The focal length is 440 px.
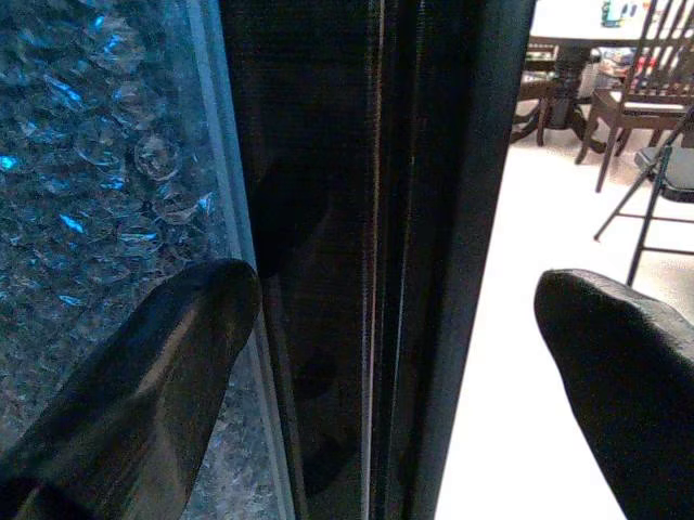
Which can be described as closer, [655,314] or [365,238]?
[655,314]

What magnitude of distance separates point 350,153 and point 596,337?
6.1 cm

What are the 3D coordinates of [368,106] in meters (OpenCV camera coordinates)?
(0.004, -0.031, 0.090)

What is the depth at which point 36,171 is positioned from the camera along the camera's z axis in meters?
0.09

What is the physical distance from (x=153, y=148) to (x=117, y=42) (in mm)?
19

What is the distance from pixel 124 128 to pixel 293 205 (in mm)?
38

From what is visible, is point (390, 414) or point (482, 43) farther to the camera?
point (390, 414)

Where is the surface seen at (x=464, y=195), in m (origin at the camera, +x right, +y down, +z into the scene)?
(0.031, -0.016, 0.114)

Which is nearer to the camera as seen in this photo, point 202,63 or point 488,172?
point 202,63

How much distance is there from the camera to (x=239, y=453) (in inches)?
5.76

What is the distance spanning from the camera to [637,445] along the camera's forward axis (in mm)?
70

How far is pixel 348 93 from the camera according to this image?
3.50 inches

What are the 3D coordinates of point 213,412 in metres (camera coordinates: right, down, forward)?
(-0.024, 0.028, 0.079)

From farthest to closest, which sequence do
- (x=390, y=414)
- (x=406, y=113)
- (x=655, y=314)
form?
(x=390, y=414) > (x=406, y=113) > (x=655, y=314)

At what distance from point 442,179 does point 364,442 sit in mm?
105

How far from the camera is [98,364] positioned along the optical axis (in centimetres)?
6.1

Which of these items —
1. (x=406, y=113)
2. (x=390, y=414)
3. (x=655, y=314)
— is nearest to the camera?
(x=655, y=314)

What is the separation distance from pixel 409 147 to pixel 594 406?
0.07m

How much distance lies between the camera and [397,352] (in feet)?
0.49

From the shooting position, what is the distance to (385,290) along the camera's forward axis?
13.1cm

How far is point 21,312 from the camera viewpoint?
0.342 feet

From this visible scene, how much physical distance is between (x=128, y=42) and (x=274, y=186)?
0.04m

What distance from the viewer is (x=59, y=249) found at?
0.10m
